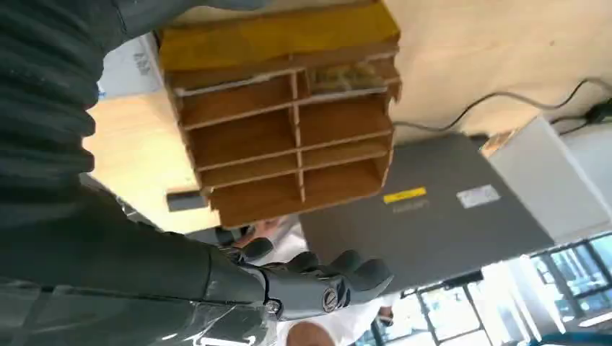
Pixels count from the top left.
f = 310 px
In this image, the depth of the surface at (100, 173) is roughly 16.5 inches.
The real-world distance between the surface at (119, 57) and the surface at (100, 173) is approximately 9.2 inches.
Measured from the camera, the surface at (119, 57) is 9.8 inches away.
